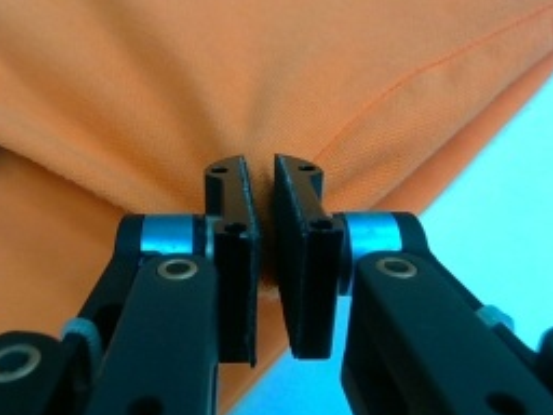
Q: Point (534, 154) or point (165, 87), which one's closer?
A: point (165, 87)
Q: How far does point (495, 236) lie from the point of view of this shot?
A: 14.9 cm
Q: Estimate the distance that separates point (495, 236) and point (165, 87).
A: 10.9 cm
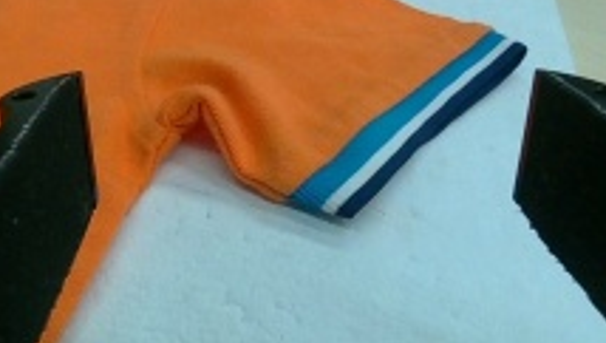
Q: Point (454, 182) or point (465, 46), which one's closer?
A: point (454, 182)
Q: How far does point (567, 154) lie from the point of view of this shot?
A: 10.1 cm
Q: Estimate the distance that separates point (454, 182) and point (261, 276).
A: 7.7 cm
